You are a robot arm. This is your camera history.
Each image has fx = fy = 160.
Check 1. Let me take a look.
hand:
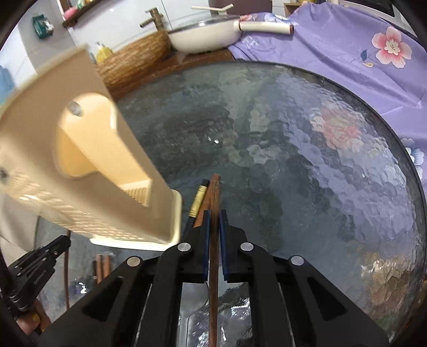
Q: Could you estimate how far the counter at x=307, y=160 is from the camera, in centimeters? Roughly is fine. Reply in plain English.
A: Relative to the camera, the counter at x=307, y=160 sits at a depth of 16 cm.
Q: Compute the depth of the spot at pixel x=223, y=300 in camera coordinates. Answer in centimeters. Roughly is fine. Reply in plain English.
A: From where the picture was taken, the spot at pixel x=223, y=300 is about 10 cm away.
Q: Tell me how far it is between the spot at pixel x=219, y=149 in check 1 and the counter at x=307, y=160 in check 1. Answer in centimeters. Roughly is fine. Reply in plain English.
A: In the real scene, the spot at pixel x=219, y=149 in check 1 and the counter at x=307, y=160 in check 1 are separated by 10 cm, point to point.
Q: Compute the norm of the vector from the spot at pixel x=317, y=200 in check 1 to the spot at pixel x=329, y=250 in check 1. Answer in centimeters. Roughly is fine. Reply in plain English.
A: Between the spot at pixel x=317, y=200 in check 1 and the spot at pixel x=329, y=250 in check 1, the distance is 5 cm.
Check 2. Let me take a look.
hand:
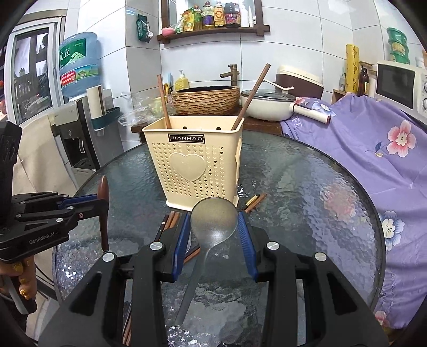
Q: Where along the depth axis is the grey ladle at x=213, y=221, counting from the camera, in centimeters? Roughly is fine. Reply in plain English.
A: The estimated depth of the grey ladle at x=213, y=221 from the camera is 12 cm.
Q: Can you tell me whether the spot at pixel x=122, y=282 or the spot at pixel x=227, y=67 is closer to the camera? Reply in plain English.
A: Of the spot at pixel x=122, y=282 and the spot at pixel x=227, y=67, the camera is closer to the spot at pixel x=122, y=282.
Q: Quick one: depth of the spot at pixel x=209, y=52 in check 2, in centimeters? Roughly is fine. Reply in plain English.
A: Relative to the camera, the spot at pixel x=209, y=52 in check 2 sits at a depth of 92 cm.
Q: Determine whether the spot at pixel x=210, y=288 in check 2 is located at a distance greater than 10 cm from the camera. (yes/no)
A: yes
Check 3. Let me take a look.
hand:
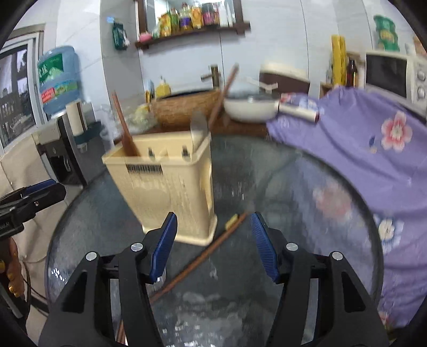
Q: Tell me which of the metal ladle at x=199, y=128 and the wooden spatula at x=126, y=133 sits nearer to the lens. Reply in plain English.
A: Measured from the camera, the closer of the metal ladle at x=199, y=128 and the wooden spatula at x=126, y=133 is the metal ladle.
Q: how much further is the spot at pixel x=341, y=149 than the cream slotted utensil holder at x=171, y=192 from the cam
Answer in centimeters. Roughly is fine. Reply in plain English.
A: With the cream slotted utensil holder at x=171, y=192 set to zero depth, the spot at pixel x=341, y=149 sits at 27 cm.
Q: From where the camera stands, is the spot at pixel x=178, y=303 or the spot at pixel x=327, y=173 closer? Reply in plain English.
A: Between the spot at pixel x=178, y=303 and the spot at pixel x=327, y=173, the one closer to the camera is the spot at pixel x=178, y=303.
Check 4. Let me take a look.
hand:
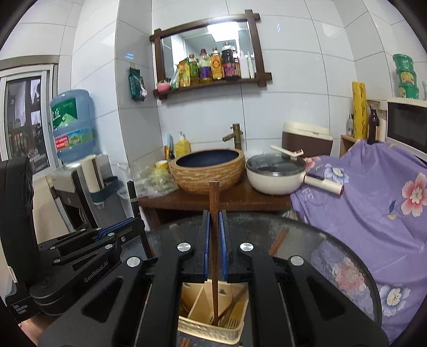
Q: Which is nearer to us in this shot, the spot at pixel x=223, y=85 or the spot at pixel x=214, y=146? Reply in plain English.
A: Comparing the spot at pixel x=223, y=85 and the spot at pixel x=214, y=146, the smaller distance from the camera belongs to the spot at pixel x=223, y=85.
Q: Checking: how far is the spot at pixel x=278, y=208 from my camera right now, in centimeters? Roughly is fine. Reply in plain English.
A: The spot at pixel x=278, y=208 lies at roughly 63 cm from the camera.
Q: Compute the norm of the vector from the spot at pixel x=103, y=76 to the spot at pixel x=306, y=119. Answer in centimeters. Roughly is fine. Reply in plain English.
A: The straight-line distance between the spot at pixel x=103, y=76 and the spot at pixel x=306, y=119 is 126 cm.
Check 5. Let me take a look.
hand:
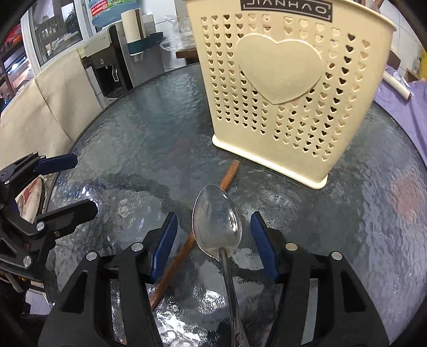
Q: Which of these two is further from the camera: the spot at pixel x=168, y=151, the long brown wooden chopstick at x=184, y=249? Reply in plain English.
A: When the spot at pixel x=168, y=151 and the long brown wooden chopstick at x=184, y=249 are compared by camera distance, the farther is the spot at pixel x=168, y=151.
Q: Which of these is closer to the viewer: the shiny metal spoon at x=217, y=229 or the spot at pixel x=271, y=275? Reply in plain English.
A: From the camera's viewpoint, the closer of the shiny metal spoon at x=217, y=229 and the spot at pixel x=271, y=275 is the spot at pixel x=271, y=275.
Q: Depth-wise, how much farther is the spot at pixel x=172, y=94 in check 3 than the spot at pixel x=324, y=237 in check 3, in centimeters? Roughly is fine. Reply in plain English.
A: The range offset of the spot at pixel x=172, y=94 in check 3 beyond the spot at pixel x=324, y=237 in check 3 is 71 cm.
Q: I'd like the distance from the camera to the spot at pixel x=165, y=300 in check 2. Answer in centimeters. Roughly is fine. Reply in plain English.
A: The depth of the spot at pixel x=165, y=300 in check 2 is 16 cm.
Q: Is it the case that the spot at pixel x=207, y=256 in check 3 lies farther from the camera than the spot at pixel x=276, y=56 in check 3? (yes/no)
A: no
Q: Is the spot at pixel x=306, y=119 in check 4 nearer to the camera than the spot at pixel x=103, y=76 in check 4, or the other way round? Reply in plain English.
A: Of the spot at pixel x=103, y=76 in check 4 and the spot at pixel x=306, y=119 in check 4, the camera is closer to the spot at pixel x=103, y=76 in check 4.
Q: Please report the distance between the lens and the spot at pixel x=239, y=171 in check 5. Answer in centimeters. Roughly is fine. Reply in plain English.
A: Looking through the camera, the spot at pixel x=239, y=171 in check 5 is about 16 cm away.
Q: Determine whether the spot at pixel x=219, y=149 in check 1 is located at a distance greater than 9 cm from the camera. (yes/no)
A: yes
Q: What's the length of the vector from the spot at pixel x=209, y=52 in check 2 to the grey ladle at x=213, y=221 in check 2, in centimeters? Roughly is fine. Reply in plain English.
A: As the crow flies, the spot at pixel x=209, y=52 in check 2 to the grey ladle at x=213, y=221 in check 2 is 118 cm.
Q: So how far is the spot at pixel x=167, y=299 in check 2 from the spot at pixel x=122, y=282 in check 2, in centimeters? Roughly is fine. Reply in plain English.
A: The straight-line distance between the spot at pixel x=167, y=299 in check 2 and the spot at pixel x=122, y=282 in check 2 is 15 cm.
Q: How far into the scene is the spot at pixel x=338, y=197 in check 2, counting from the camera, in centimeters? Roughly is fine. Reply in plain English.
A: The spot at pixel x=338, y=197 in check 2 has a depth from the camera of 29 cm.
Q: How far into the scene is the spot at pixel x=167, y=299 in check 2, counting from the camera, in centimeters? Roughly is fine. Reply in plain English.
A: The image puts the spot at pixel x=167, y=299 in check 2 at a depth of 16 cm.
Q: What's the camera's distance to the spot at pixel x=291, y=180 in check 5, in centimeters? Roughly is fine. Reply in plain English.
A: The estimated depth of the spot at pixel x=291, y=180 in check 5 from the camera is 15 cm.
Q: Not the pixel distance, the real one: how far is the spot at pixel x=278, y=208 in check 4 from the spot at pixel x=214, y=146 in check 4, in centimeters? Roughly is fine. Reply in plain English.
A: distance from the spot at pixel x=278, y=208 in check 4 to the spot at pixel x=214, y=146 in check 4 is roughly 62 cm
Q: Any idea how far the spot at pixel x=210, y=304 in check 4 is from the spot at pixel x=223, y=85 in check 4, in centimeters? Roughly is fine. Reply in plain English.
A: Measured point to point, the spot at pixel x=210, y=304 in check 4 and the spot at pixel x=223, y=85 in check 4 are 106 cm apart.
